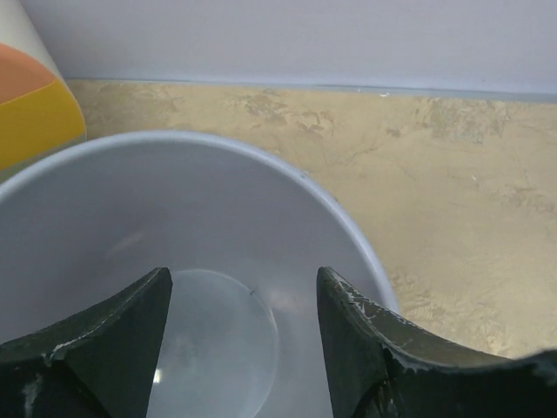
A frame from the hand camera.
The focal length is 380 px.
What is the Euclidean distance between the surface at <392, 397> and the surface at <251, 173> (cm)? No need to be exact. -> 18 centimetres or so.
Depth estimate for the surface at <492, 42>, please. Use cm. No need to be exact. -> It's 55 centimetres away.
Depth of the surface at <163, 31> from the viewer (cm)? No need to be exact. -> I'd say 48 centimetres.
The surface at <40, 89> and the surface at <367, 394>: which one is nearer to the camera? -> That would be the surface at <367, 394>.
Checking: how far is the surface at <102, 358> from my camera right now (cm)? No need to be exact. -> That's 8 centimetres.
